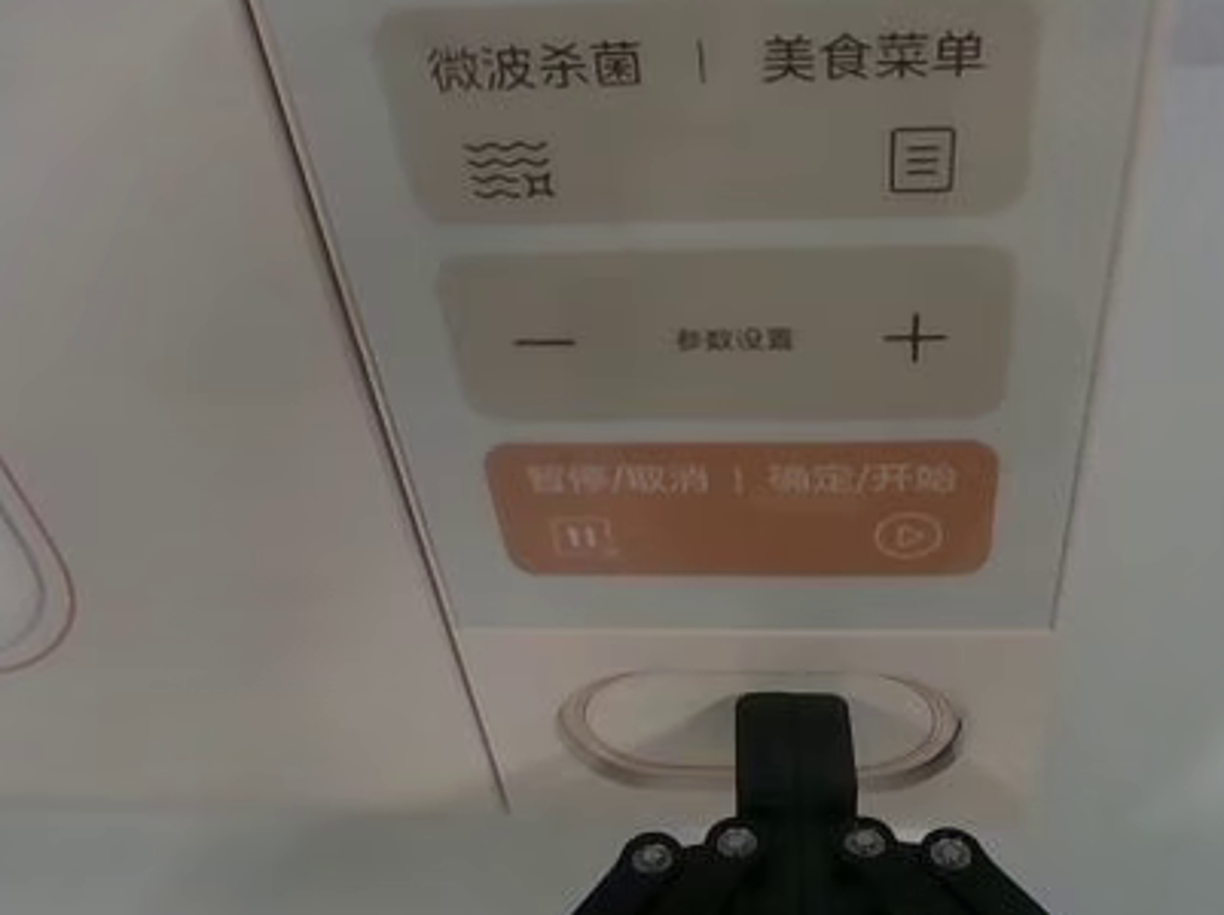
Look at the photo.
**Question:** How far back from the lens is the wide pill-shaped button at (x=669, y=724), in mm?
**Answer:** 169 millimetres or so.

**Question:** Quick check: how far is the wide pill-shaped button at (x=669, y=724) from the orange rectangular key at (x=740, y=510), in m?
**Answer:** Close to 0.046 metres.

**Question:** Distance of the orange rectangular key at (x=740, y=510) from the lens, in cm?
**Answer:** That's 14.1 centimetres.

